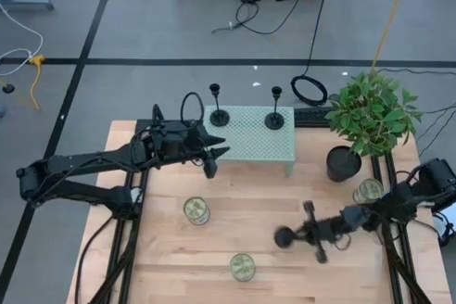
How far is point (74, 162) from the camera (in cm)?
68.9
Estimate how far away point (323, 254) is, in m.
0.814
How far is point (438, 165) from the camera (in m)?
0.674
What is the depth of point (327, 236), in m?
0.778
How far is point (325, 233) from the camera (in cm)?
78.0
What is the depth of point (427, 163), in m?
0.695
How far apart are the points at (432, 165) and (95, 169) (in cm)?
79.6
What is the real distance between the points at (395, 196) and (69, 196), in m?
0.842
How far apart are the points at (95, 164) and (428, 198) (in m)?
0.786
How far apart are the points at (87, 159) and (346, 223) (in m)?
0.677
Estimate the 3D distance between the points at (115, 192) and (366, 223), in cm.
74.7
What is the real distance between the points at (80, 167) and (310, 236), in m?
0.611
